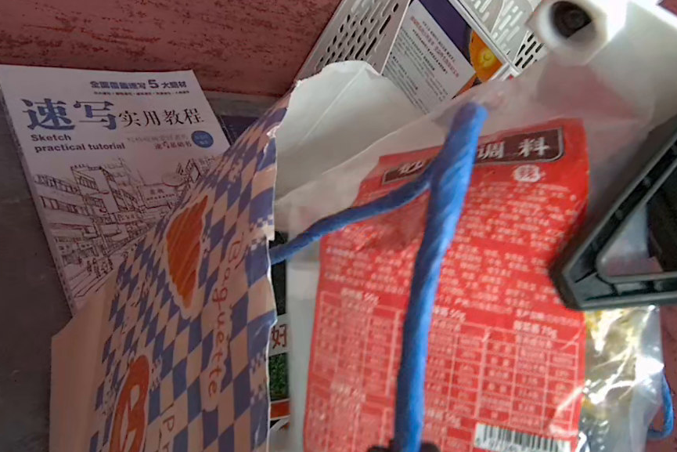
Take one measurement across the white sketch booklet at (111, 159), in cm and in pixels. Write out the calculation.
True span ≈ 19.5 cm
Opposite edges: (29, 187), (219, 123)
Span in the image = √((219 - 29)² + (187 - 123)²) = 200 px
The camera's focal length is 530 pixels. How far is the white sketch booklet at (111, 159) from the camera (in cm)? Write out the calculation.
Depth = focal length · true span / span in the image = 530 · 19.5 / 200 = 51.7 cm
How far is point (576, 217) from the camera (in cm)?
19.3
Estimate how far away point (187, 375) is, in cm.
19.9
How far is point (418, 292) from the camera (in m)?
0.09
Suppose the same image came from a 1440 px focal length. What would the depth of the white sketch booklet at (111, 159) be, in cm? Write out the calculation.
Depth = focal length · true span / span in the image = 1440 · 19.5 / 200 = 140.4 cm
